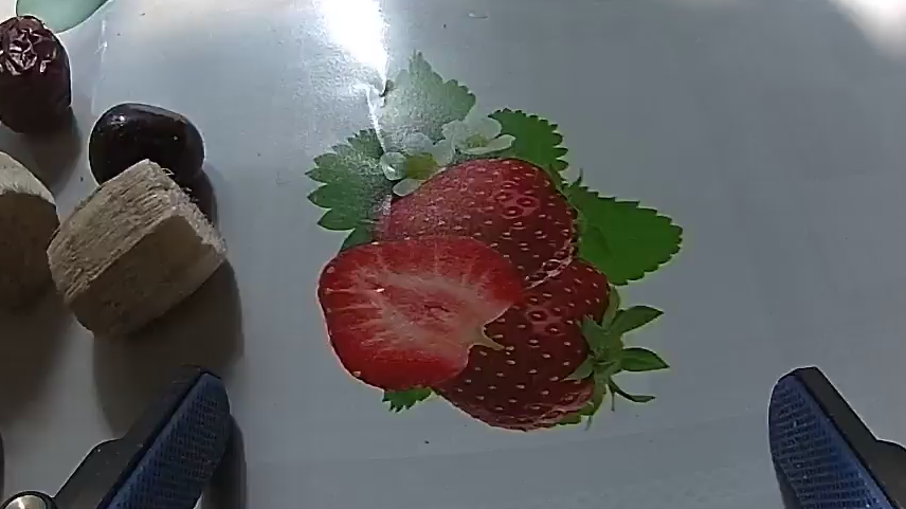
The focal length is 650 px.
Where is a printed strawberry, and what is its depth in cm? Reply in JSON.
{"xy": [405, 310], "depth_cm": 12.3}
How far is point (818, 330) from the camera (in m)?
0.119
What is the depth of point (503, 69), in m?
0.162
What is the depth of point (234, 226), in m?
0.134
